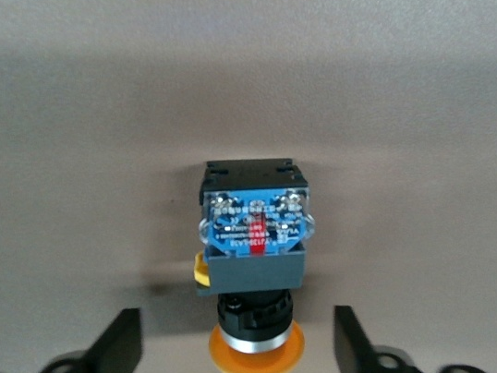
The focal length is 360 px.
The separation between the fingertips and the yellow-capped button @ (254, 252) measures 6.2 centimeters.
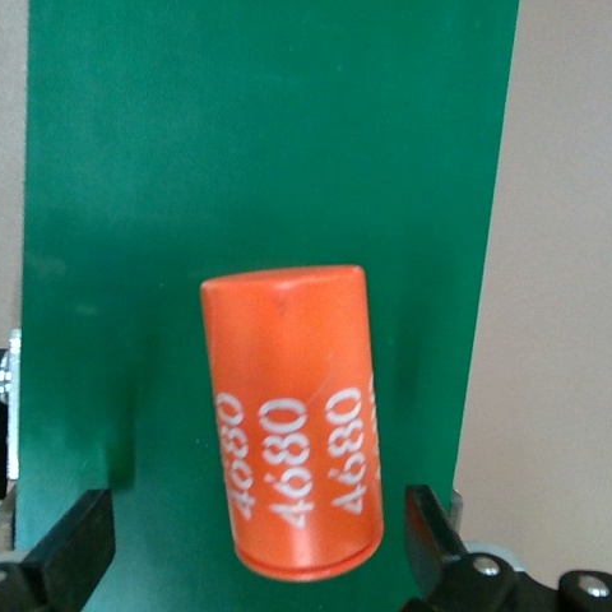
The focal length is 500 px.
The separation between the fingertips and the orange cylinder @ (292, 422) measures 5.9 centimeters.
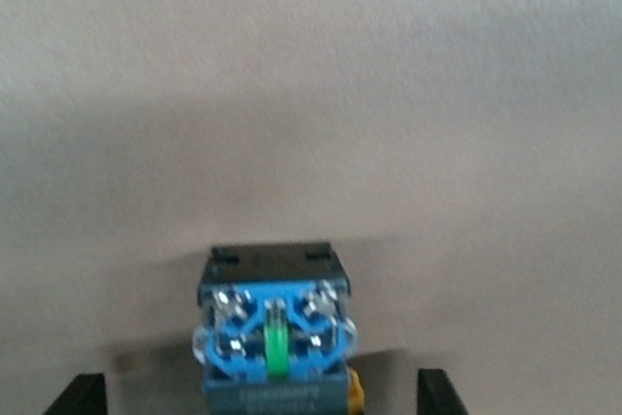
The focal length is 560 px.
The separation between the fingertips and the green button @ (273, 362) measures 4.2 centimeters.
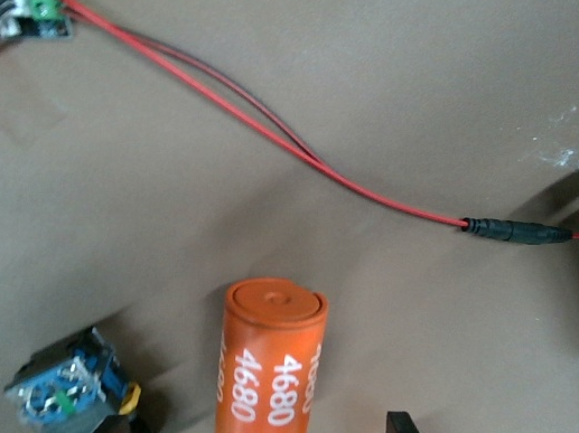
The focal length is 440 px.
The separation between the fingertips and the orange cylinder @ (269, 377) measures 1.8 centimeters.
